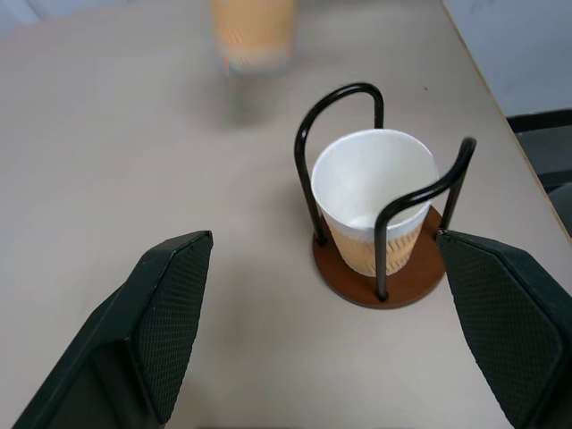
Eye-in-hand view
Query: Point (474, 86) or point (393, 295), which one's closer? Tell me briefly.
Result: Point (393, 295) is closest.
Query: in the picture how much farther away point (542, 214) is than the holder seen at (380, 269)
Measure in centimetres. Tell me briefly.
Result: About 5.3 centimetres further away.
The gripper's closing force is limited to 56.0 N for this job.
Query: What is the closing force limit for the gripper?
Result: The closing force limit is 56.0 N.
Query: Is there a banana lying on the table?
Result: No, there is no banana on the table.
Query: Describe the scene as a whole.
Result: A white paper cup with a tan sleeve sits in a holder with black curved rails and a round brown base on a pale tabletop. Two dark textured gripper fingers reach in from the lower corners. A blurred, tan object is visible near the top edge.
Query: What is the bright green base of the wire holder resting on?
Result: The base is brown, and it rests on the table.
Query: Taking depth into account, what's the distance between point (393, 295) and the holder seen at (380, 269), in centimetres? Tell me briefly.
Result: Somewhere around 4.4 centimetres.
